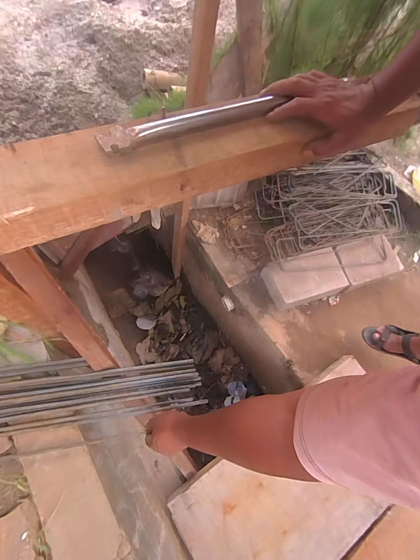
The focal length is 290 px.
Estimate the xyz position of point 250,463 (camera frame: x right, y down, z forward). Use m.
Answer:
(0.051, 0.232, 0.363)

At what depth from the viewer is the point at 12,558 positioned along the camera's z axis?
19.72 inches

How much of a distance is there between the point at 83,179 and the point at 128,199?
0.176 ft

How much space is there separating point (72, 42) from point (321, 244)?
1264mm

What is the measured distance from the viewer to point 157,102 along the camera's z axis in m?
0.975

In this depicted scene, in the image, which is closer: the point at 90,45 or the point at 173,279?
the point at 90,45

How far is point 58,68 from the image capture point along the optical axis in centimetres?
102.1

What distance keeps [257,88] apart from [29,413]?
116.7cm

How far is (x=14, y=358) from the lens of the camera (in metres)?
0.622

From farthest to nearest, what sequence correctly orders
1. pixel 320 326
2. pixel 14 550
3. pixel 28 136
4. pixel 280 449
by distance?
pixel 320 326 > pixel 28 136 > pixel 14 550 > pixel 280 449

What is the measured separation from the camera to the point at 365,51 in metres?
1.085

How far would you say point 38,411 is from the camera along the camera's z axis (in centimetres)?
57.6

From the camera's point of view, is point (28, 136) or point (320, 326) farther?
point (320, 326)

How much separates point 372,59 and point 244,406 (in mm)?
1405

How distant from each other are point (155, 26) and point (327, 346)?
1547mm

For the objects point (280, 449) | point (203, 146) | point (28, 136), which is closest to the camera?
point (280, 449)

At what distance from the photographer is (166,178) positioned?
1.163 feet

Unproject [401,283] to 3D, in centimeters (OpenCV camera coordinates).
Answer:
(88.6, 1.4, 132.3)

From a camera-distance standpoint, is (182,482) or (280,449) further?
(182,482)

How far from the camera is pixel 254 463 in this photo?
0.357 m

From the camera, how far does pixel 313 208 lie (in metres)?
1.329

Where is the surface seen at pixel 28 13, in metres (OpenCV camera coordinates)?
(-0.683, -1.007, 1.080)

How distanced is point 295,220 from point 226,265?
0.386 meters
